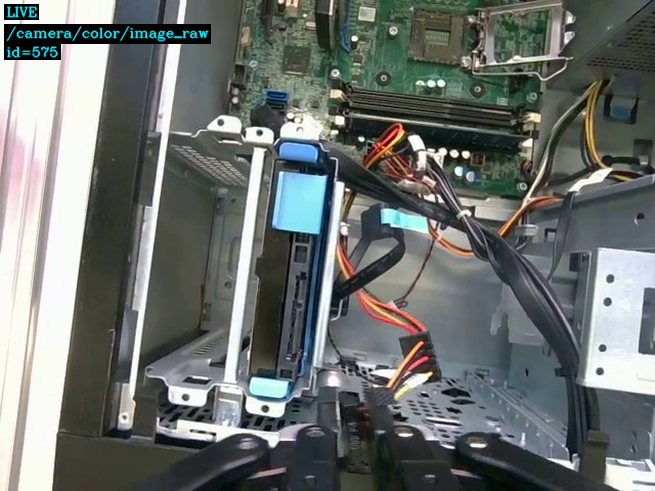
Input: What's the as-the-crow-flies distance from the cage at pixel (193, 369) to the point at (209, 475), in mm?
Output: 116 mm
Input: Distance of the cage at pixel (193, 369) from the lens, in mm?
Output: 201 mm
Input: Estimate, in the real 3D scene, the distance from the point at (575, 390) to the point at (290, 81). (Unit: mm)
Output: 283 mm
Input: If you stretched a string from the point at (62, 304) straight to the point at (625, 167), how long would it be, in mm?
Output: 481 mm
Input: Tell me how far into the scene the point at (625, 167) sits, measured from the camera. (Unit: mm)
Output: 324 mm
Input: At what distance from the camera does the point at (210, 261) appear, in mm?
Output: 336 mm
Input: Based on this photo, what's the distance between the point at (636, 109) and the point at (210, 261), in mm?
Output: 369 mm
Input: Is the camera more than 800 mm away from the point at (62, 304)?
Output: no
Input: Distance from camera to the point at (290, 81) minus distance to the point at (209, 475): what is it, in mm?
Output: 232 mm
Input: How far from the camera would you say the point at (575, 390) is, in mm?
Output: 193 mm
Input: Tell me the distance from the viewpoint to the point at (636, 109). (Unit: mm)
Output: 327 mm
